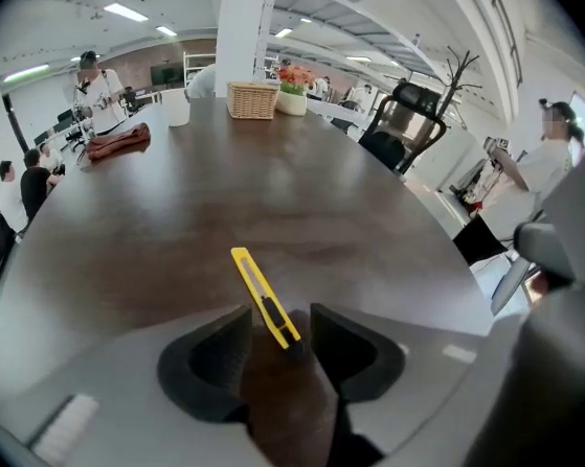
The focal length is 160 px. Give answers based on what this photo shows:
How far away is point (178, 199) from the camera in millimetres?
156

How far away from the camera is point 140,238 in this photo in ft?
0.381

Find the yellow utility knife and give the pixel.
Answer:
(265, 300)

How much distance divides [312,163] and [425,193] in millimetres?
3665

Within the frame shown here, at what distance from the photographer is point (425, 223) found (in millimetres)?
244

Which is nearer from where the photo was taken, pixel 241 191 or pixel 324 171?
pixel 241 191

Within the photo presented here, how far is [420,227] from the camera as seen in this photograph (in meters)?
0.231

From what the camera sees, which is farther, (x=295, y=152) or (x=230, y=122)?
(x=230, y=122)

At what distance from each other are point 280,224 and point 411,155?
3.375 ft

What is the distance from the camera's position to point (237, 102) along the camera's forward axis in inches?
13.53

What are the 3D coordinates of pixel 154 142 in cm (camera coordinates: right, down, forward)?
(-27.8, -18.7, 22.6)

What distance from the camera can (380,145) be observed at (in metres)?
0.910

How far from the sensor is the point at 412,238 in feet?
0.679

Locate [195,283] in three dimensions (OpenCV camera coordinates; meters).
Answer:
(-0.078, 0.041, 0.110)

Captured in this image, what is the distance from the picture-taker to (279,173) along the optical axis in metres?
0.227

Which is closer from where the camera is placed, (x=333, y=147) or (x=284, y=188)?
(x=284, y=188)

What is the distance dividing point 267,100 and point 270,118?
0.054 m

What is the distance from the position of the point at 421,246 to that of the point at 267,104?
50.5 cm
